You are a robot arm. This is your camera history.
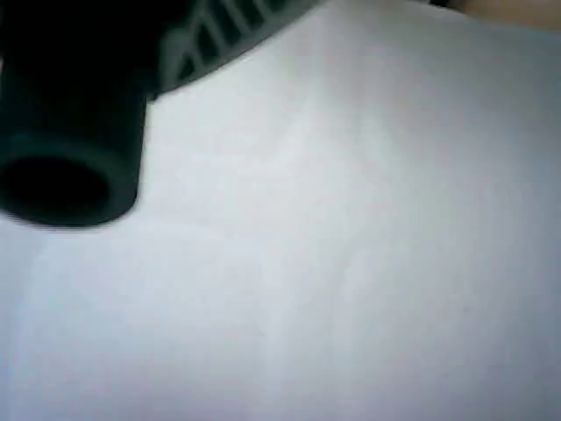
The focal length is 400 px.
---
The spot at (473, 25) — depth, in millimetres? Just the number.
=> 194
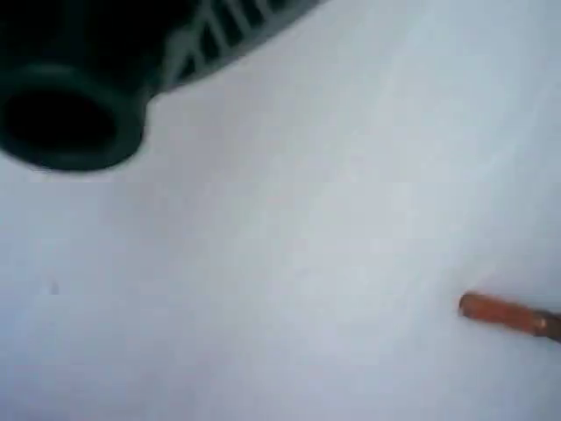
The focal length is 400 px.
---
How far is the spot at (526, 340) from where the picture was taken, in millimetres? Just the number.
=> 247
